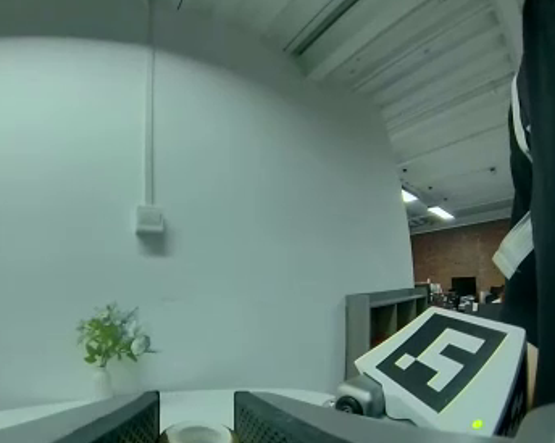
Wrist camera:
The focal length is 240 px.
(1) How much more distant than the spot at 134,121 is the spot at 249,192?
Solution: 255 millimeters
(2) Which object lies further away from the lens, the spot at 71,321 or the spot at 270,279?
Solution: the spot at 270,279
(3) Compute the norm of the vector from the spot at 71,321 to the spot at 249,192.
Solution: 864 millimeters
(4) From the camera, how far is the spot at 184,192?
Solution: 892 millimeters
(5) Estimate the camera's range to the spot at 307,247.
Solution: 1246 millimeters
(6) How far does the spot at 291,192 lie from the point of view of this shot?
Solution: 1266 millimeters
(7) How far do you reckon the spot at 307,247 is from the spot at 270,279?
Solution: 291 millimeters
